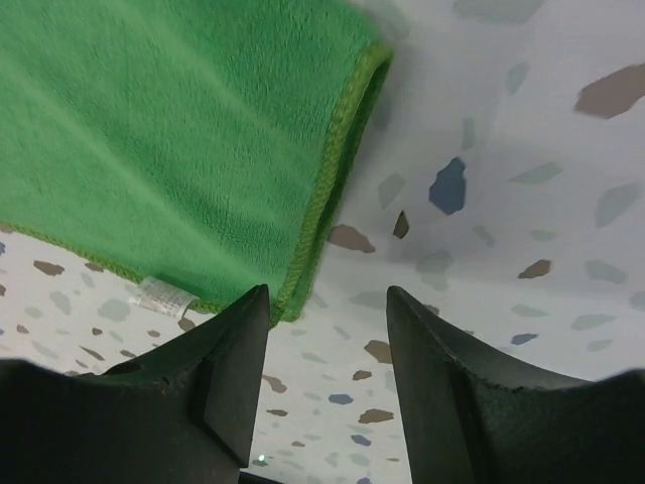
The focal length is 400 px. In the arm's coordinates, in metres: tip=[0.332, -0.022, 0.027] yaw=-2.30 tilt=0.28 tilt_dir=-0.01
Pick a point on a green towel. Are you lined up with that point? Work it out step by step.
Green towel: pixel (179, 135)
Where the gripper would land: (337, 257)
Gap right in the image ≈ -0.056 m
Gap up in the image ≈ 0.052 m
Image right, in the arm's axes = (cos(yaw), sin(yaw)) = (cos(-2.30), sin(-2.30)) = (-0.666, -0.746)
Image up, in the arm's axes = (-sin(yaw), cos(yaw)) = (0.746, -0.666)
Move = gap right × image right + gap up × image up = -0.056 × (-0.666, -0.746) + 0.052 × (0.746, -0.666) = (0.076, 0.007) m
New position = tip + move = (0.332, -0.022) + (0.076, 0.007) = (0.408, -0.015) m
Length of the move = √(0.076² + 0.007²) = 0.076 m
Lined up (within 0.02 m)? 0.076 ≥ 0.02, so no
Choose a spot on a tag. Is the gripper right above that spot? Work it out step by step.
Tag: pixel (157, 296)
Where the gripper would land: (337, 257)
Gap right in the image ≈ -0.084 m
Gap up in the image ≈ -0.026 m
Image right, in the arm's axes = (cos(yaw), sin(yaw)) = (cos(-2.30), sin(-2.30)) = (-0.666, -0.746)
Image up, in the arm's axes = (-sin(yaw), cos(yaw)) = (0.746, -0.666)
Move = gap right × image right + gap up × image up = -0.084 × (-0.666, -0.746) + (-0.026) × (0.746, -0.666) = (0.037, 0.080) m
New position = tip + move = (0.332, -0.022) + (0.037, 0.080) = (0.369, 0.058) m
Length of the move = √(0.037² + 0.080²) = 0.088 m
Lined up (within 0.02 m)? 0.088 ≥ 0.02, so no
